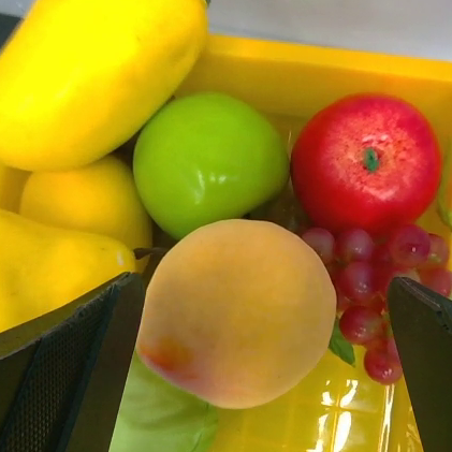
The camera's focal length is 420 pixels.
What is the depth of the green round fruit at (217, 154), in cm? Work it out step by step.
Real span ~ 7.4 cm
Endpoints: (136, 184), (277, 133)
Apparent span = sqrt((277 - 136)**2 + (184 - 133)**2) = 150 px
Distance from the camera = focal length * real span / apparent span = 420 * 7.4 / 150 = 20.7 cm
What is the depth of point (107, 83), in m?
0.171
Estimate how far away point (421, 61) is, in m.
0.209
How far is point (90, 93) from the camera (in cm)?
17.0
